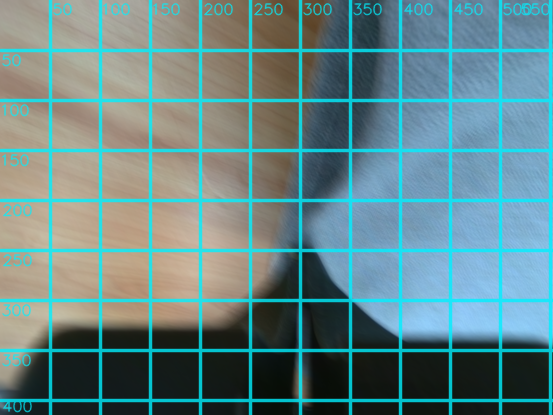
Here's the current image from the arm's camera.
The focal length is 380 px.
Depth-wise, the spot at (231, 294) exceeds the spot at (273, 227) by 39 mm.
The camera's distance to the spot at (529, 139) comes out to 113 mm.
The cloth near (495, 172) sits 124 mm from the camera.
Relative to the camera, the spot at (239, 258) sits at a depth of 156 mm.
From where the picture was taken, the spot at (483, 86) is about 92 mm away.
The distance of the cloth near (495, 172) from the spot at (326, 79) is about 73 mm.
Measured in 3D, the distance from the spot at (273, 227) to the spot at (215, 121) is 51 mm.
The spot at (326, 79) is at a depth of 93 mm.
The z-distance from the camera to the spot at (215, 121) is 103 mm.
